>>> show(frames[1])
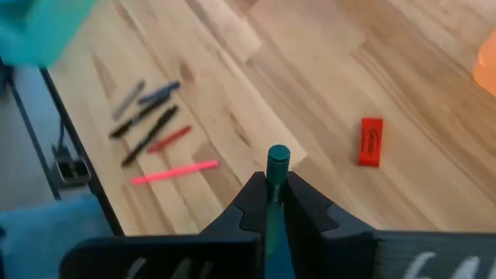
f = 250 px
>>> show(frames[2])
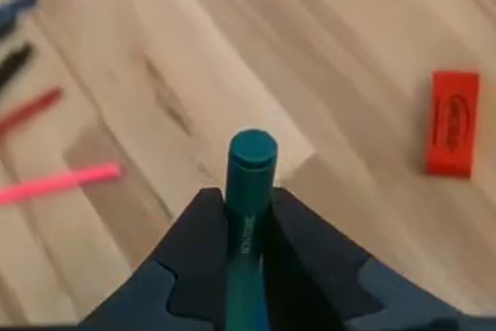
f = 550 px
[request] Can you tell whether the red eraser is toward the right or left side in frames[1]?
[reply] Right.
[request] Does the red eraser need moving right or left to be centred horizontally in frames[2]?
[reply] Left.
